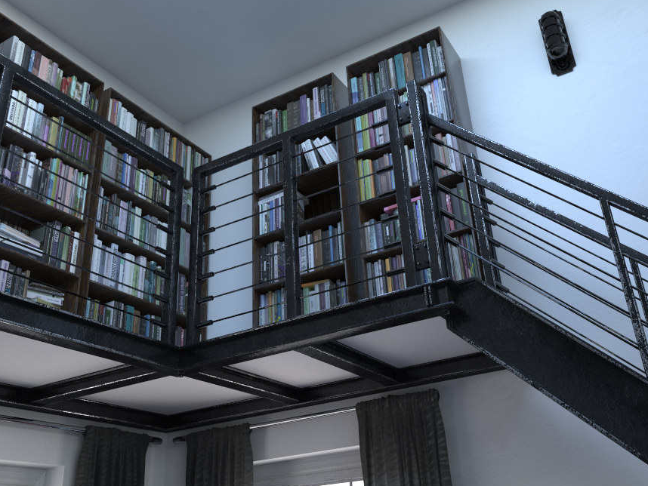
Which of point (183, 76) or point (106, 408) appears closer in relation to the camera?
point (106, 408)

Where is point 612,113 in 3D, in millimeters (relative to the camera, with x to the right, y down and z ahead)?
(1332, -599, 3047)

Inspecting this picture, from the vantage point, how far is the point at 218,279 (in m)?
4.00

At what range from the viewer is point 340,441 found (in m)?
3.21

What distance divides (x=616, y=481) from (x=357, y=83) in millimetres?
2268

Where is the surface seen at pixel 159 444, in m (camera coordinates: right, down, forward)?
(-0.88, 1.08, 3.64)

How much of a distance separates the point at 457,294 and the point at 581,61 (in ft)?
5.49

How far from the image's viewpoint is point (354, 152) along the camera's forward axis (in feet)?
11.2

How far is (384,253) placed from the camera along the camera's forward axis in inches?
123

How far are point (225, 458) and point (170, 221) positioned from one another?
4.30 feet

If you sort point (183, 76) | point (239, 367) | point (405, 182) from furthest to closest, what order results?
point (183, 76) > point (239, 367) > point (405, 182)

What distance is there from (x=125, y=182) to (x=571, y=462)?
2592 millimetres

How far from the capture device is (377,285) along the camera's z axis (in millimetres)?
3089

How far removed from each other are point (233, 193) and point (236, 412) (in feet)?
4.48

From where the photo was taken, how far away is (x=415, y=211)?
313 cm

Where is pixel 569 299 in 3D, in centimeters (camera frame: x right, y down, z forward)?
(106, 24, 286)

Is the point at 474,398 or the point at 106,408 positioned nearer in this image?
the point at 474,398

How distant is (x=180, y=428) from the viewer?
3.68 metres

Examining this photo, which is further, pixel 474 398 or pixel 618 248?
pixel 474 398

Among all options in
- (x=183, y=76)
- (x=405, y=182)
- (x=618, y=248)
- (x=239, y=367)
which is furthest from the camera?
(x=183, y=76)

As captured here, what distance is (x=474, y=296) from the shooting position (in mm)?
2184

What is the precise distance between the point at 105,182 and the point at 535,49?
2.33 meters

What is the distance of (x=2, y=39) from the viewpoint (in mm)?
3335
